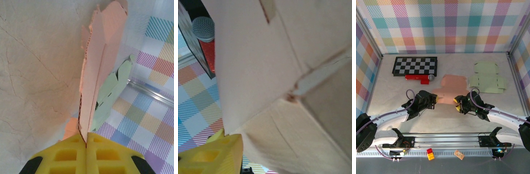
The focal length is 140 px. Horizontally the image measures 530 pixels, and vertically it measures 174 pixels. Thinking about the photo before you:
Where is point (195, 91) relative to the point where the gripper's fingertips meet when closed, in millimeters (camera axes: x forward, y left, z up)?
(672, 368, 12)

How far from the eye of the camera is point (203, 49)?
382 mm

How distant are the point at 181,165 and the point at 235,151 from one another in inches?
1.06

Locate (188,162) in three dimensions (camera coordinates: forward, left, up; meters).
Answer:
(0.062, 0.033, -0.032)

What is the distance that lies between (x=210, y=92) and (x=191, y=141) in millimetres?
253

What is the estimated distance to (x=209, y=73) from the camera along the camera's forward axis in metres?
0.546

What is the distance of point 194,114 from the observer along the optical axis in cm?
72.4

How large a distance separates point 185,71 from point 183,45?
0.455ft

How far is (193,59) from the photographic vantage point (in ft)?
2.677

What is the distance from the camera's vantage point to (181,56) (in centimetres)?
78.1

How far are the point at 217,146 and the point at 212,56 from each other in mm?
361

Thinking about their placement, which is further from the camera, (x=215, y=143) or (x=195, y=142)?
(x=195, y=142)

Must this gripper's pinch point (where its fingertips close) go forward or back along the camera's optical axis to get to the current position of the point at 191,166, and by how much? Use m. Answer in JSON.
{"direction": "back", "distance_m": 0.033}

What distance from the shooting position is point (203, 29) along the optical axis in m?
0.296

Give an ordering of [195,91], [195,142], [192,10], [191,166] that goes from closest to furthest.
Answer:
[191,166], [192,10], [195,142], [195,91]

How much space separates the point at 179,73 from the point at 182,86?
80 millimetres

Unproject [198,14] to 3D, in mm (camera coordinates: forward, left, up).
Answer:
(306, 140, 153)

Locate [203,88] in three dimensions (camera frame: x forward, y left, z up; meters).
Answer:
(0.777, 0.327, -0.011)

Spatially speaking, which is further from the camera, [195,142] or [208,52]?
[195,142]

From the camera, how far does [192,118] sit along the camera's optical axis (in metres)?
0.714

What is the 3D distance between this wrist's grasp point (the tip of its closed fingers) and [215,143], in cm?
3.7

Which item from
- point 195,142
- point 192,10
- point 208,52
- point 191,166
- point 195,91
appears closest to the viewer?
point 191,166

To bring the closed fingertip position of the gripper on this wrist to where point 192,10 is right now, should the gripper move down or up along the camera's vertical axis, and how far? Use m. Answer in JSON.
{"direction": "up", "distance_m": 0.189}

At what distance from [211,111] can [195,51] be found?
1.138 feet

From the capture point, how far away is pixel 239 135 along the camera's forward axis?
0.286ft

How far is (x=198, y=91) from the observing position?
30.16 inches
